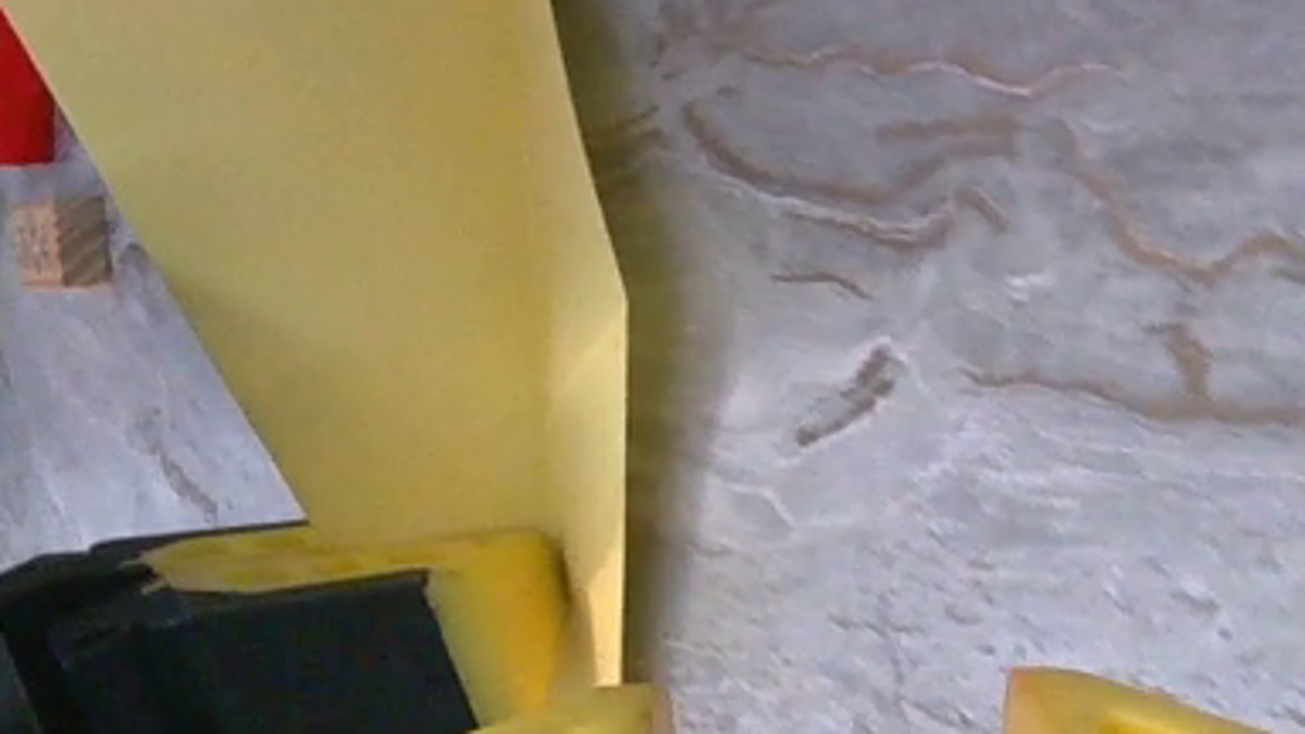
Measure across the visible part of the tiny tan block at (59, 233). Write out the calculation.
Real span ≈ 2.9 cm
Edge pixels: (56, 198), (65, 286)
Span in the image = sqrt((65 - 56)^2 + (286 - 198)^2) = 88 px
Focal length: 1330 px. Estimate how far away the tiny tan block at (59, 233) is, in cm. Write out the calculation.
Distance from the camera = focal length * real span / span in the image = 1330 * 2.9 / 88 = 43.8 cm
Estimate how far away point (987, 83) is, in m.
0.152
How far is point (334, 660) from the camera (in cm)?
18.2
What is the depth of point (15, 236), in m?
0.450
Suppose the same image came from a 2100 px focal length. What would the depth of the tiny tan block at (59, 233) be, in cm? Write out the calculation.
Distance from the camera = focal length * real span / span in the image = 2100 * 2.9 / 88 = 69.2 cm
